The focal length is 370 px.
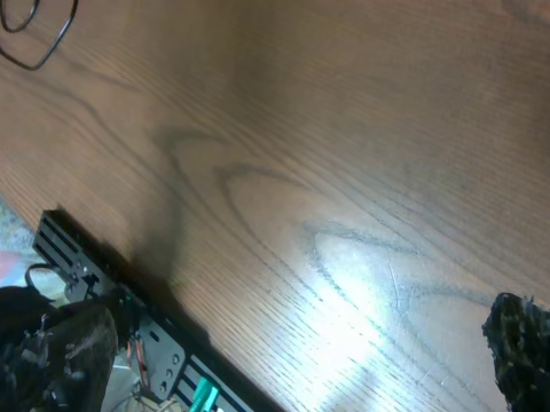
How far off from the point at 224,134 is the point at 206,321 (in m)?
0.20

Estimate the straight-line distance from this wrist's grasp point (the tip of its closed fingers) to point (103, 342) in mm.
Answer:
47

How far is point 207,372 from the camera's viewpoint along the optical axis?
37.3 centimetres

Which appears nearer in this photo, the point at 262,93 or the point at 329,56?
the point at 329,56

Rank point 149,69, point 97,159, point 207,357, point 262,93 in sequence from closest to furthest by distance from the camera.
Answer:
point 262,93 → point 207,357 → point 149,69 → point 97,159

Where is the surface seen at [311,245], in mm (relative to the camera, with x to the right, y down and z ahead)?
(33, 36, 336)

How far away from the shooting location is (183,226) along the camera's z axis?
1.357ft

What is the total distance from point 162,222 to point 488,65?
35.1cm

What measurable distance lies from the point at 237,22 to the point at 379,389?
368 mm

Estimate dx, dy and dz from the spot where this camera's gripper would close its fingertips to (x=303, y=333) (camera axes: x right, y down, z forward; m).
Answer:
(0.022, 0.083, 0.247)

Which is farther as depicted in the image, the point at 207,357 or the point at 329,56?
the point at 207,357

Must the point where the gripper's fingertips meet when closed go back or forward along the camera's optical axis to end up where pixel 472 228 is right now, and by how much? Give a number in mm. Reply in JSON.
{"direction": "forward", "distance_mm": 175}

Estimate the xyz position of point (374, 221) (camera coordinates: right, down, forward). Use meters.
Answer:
(0.083, 0.013, 0.307)

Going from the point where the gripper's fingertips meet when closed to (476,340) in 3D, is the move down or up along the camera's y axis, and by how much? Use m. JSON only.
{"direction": "down", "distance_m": 0.066}

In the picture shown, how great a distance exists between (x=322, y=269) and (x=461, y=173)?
14.0cm

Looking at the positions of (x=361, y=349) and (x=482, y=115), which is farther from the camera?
(x=361, y=349)

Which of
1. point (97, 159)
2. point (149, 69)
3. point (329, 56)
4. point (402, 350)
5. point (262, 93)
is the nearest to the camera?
point (402, 350)

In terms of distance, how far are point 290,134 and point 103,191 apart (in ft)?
0.90

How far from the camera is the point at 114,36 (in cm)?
47.0

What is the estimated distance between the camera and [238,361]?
1.243 ft

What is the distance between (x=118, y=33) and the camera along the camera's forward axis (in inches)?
18.31

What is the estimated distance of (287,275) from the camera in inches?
13.75

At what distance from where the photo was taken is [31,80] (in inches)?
22.14

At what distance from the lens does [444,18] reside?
27.8 centimetres

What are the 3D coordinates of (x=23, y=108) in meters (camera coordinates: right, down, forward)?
(-0.380, -0.148, 0.574)

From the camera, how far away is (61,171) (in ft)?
1.73

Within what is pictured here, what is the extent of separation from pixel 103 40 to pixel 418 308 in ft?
1.58
